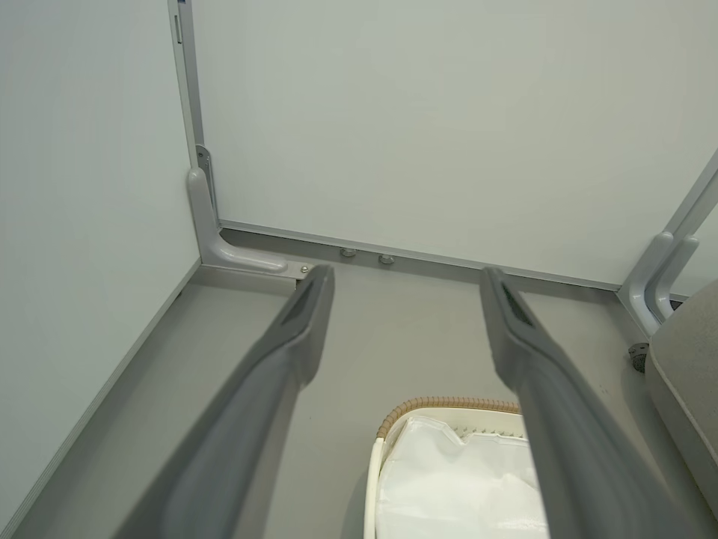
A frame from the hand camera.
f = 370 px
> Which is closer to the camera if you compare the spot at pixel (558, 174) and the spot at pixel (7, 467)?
The spot at pixel (7, 467)
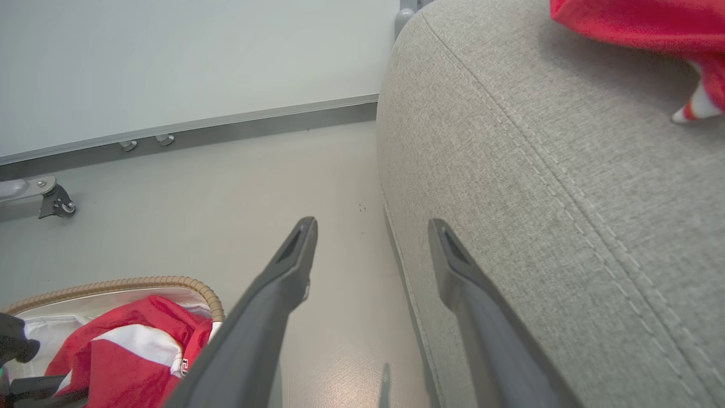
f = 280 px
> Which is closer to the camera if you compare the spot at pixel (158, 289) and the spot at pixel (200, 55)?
The spot at pixel (158, 289)
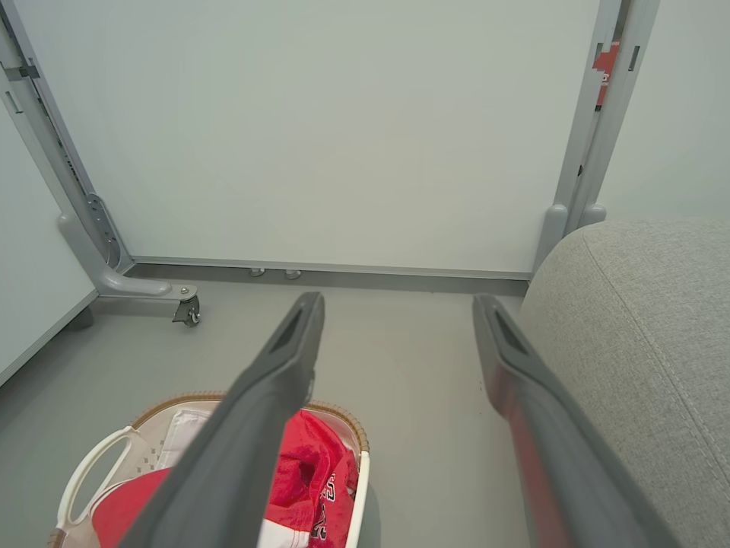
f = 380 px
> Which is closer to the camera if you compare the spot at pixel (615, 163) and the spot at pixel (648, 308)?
The spot at pixel (648, 308)
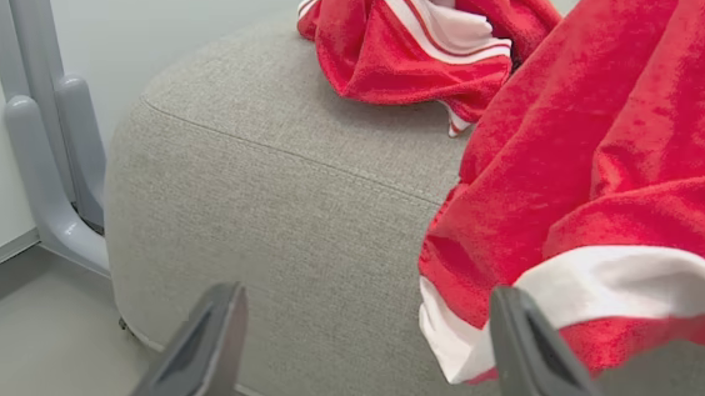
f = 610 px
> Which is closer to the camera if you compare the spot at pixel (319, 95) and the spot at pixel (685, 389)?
The spot at pixel (685, 389)
